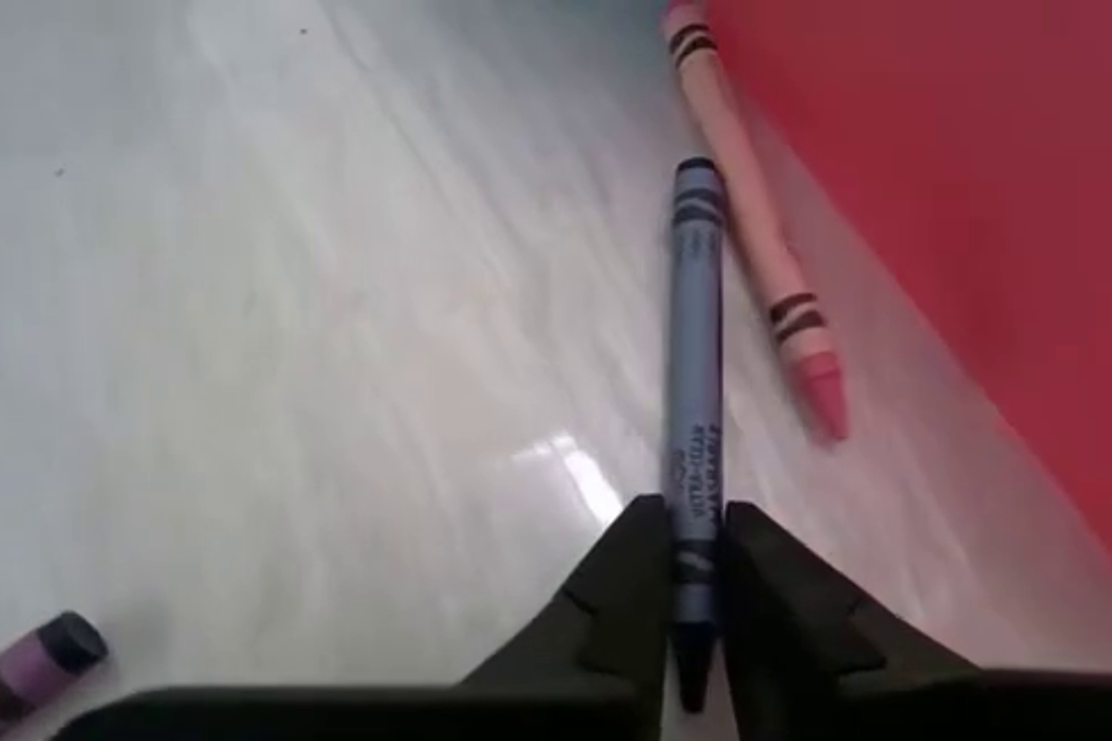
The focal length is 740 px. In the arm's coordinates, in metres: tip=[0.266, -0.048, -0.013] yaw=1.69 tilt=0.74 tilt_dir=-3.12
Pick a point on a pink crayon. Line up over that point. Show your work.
Pink crayon: at (753, 251)
Going straight down, the gripper lands at: (682, 536)
Gap right in the image ~ 0.010 m
Gap up in the image ~ 0.041 m
Image right, in the arm's axes = (cos(yaw), sin(yaw)) = (cos(1.69), sin(1.69)) = (-0.119, 0.993)
Image up, in the arm's axes = (-sin(yaw), cos(yaw)) = (-0.993, -0.119)
Move = gap right * image right + gap up * image up = 0.010 * (-0.119, 0.993) + 0.041 * (-0.993, -0.119) = (-0.042, 0.005) m
Target = tip + move = (0.266, -0.048) + (-0.042, 0.005) = (0.224, -0.043) m
Length of the move = sqrt((-0.042)**2 + 0.005**2) = 0.042 m
Lined up before moving (within 0.02 m)? 0.042 >= 0.02, so no
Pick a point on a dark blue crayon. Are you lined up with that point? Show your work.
Dark blue crayon: at (690, 342)
Going straight down, the gripper lands at: (682, 536)
Gap right in the image ~ -0.001 m
Gap up in the image ~ 0.025 m
Image right, in the arm's axes = (cos(yaw), sin(yaw)) = (cos(1.69), sin(1.69)) = (-0.119, 0.993)
Image up, in the arm's axes = (-sin(yaw), cos(yaw)) = (-0.993, -0.119)
Move = gap right * image right + gap up * image up = -0.001 * (-0.119, 0.993) + 0.025 * (-0.993, -0.119) = (-0.025, -0.004) m
Target = tip + move = (0.266, -0.048) + (-0.025, -0.004) = (0.241, -0.052) m
Length of the move = sqrt((-0.025)**2 + (-0.004)**2) = 0.025 m
Lined up (within 0.02 m)? 0.025 >= 0.02, so no
